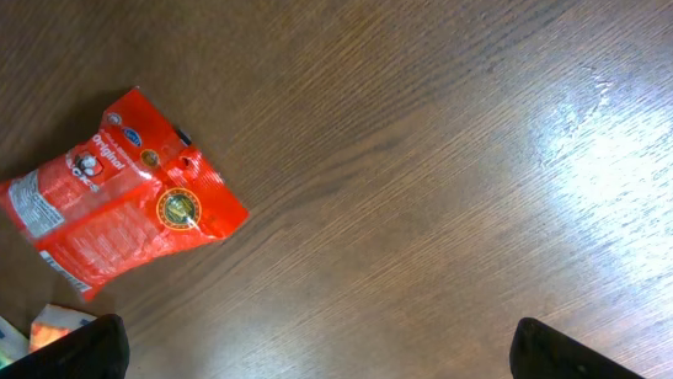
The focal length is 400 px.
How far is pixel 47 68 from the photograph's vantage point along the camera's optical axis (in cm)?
25.4

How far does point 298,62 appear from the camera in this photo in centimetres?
24.6

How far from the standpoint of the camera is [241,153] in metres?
0.27

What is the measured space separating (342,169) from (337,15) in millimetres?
96

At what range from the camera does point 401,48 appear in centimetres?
24.0

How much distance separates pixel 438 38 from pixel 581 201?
146 mm

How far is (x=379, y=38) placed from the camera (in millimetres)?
238

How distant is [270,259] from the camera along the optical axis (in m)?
0.30

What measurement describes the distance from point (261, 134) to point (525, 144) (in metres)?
0.17

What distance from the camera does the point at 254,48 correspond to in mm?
243

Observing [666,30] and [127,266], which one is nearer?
[666,30]

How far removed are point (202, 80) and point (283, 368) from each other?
249mm

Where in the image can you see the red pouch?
[118, 199]

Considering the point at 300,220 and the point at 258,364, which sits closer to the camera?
the point at 300,220

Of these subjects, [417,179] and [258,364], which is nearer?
[417,179]

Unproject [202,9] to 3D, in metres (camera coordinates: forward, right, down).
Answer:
(0.236, -0.081, -0.108)

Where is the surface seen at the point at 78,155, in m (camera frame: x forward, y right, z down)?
(0.236, -0.159, -0.021)

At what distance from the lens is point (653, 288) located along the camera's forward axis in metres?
0.30
